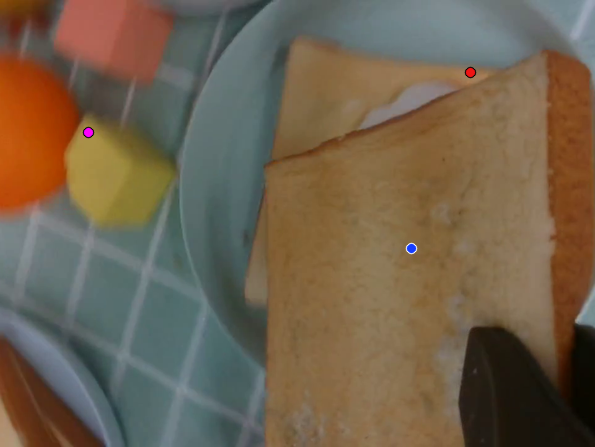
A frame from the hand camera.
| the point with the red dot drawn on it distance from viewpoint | 221 millimetres |
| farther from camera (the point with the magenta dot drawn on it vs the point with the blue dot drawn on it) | The point with the magenta dot drawn on it |
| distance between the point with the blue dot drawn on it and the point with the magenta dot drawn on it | 191 millimetres |
